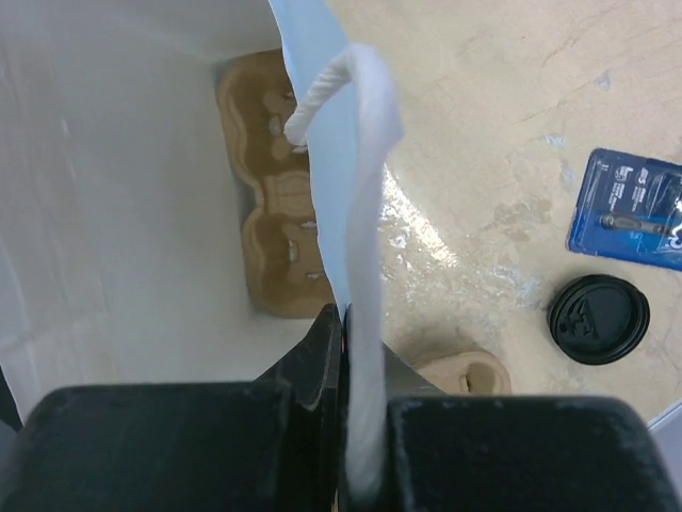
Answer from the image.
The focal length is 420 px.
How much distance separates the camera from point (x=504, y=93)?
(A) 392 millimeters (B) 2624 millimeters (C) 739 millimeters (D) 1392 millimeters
(A) 392 millimeters
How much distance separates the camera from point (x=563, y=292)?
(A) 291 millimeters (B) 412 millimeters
(B) 412 millimeters
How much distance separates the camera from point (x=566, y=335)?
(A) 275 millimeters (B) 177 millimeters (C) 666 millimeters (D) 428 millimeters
(D) 428 millimeters
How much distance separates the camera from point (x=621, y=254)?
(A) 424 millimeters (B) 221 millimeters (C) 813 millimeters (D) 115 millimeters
(A) 424 millimeters
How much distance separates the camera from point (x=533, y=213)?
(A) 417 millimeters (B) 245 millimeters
(A) 417 millimeters
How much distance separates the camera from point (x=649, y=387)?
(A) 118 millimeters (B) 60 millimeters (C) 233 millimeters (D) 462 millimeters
(D) 462 millimeters
